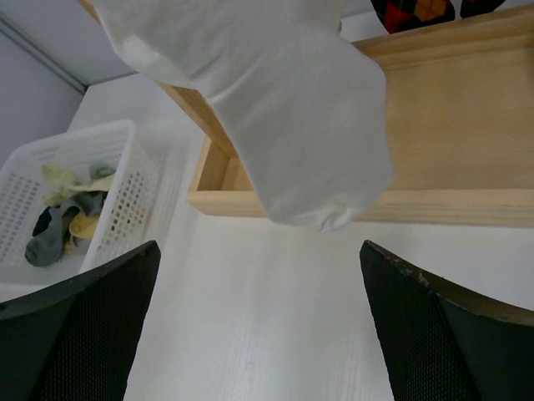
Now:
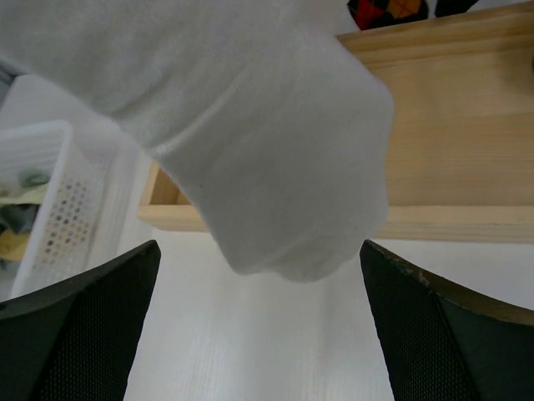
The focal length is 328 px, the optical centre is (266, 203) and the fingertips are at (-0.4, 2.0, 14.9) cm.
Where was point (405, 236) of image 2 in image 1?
[423, 220]
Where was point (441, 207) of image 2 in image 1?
[454, 191]
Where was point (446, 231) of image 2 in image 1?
[461, 214]
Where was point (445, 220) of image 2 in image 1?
[458, 202]
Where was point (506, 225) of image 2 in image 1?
[518, 207]
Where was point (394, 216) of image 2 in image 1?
[408, 199]
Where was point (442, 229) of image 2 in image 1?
[456, 212]
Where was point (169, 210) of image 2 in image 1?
[214, 195]
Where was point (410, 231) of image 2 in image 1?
[425, 214]
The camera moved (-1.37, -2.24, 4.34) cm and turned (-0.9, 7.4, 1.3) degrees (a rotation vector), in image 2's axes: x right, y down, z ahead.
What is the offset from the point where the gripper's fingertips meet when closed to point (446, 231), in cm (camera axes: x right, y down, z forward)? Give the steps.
Same point in image 1: (461, 214)
Lens distortion: small
Corrected for the turn = (461, 214) rotated by (0.9, -7.4, -1.3) degrees = (408, 205)
Shift in x = 408 - 446 = -38 px
Pixels from centre = 408 - 266 = 142 px
Depth = (focal length · move right - pixels from centre · move ahead) / shift = (328 · (-1.37) - 142 · 4.34) / (-38) = (-449.36 - 616.28) / (-38) = -1065.64 / (-38) = 28.0 cm
Right of the camera ≈ 15.6 cm
Down from the camera ≈ 2.5 cm
From the fingertips = (right, down, depth) - fingertips = (15.6, 2.5, 28.0) - (-0.4, 2.0, 14.9) = (16.0, 0.5, 13.1) cm
If I closed now, would that point be between the fingertips? no
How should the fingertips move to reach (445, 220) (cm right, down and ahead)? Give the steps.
Same point in image 1: (458, 202)
Lens distortion: small
Corrected for the turn = (458, 202) rotated by (0.9, -7.4, -1.3) degrees = (405, 193)
Shift in x = 405 - 445 = -40 px
Pixels from centre = 405 - 266 = 139 px
Depth = (focal length · move right - pixels from centre · move ahead) / shift = (328 · (-1.37) - 139 · 4.34) / (-40) = (-449.36 - 603.26) / (-40) = -1052.62 / (-40) = 26.3 cm
Right of the camera = (x - centre x) · depth / focal length = (445 - 266) · 26.3 / 328 = 14.4 cm
Down from the camera = (y - centre y) · depth / focal length = (220 - 203) · 26.3 / 328 = 1.4 cm
From the fingertips = (right, down, depth) - fingertips = (14.4, 1.4, 26.3) - (-0.4, 2.0, 14.9) = (14.8, -0.6, 11.4) cm
If I closed now, would that point be between the fingertips? no
